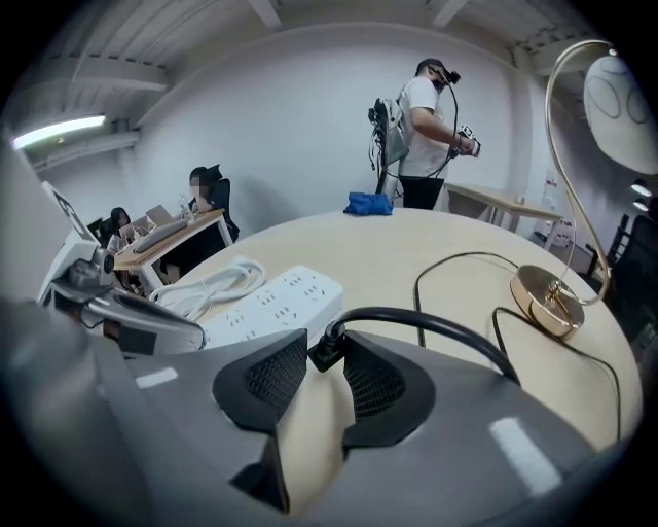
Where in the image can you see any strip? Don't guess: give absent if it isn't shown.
270,300
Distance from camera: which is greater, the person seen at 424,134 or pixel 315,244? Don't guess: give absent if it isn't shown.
the person seen at 424,134
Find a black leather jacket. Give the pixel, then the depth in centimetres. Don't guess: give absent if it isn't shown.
absent
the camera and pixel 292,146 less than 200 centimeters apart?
yes
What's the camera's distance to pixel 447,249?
26.5 centimeters
